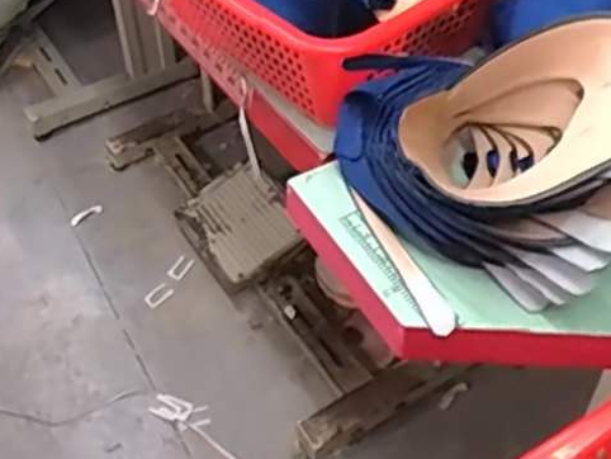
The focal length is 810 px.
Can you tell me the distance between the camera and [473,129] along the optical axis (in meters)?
0.61

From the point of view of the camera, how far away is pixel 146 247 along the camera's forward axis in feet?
4.94

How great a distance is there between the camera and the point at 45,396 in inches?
52.35

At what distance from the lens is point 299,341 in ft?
4.45

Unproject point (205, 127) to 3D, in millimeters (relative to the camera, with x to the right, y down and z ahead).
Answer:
(-209, -214, 1671)

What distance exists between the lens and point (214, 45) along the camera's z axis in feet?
2.53

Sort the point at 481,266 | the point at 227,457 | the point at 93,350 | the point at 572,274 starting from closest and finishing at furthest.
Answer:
the point at 572,274 < the point at 481,266 < the point at 227,457 < the point at 93,350

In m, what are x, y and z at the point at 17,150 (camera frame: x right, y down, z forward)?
(-0.631, -0.173, 1.728)

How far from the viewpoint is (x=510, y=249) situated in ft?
1.74

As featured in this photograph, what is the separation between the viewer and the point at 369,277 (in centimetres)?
57.8

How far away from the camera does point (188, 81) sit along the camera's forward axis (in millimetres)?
1767

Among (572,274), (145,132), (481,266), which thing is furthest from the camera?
(145,132)

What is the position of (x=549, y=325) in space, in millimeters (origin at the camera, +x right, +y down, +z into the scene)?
(159, 61, 545)

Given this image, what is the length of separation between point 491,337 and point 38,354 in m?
1.02

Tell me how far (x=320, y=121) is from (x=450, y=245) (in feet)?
0.55

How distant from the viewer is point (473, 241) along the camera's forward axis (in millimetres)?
543

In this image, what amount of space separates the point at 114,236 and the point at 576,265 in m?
1.16

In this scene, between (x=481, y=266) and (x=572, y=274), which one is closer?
(x=572, y=274)

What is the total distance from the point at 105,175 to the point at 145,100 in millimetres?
204

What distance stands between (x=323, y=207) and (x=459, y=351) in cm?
14.9

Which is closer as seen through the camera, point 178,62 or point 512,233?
point 512,233

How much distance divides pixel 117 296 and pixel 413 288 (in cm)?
98.3

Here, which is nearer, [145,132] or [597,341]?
[597,341]
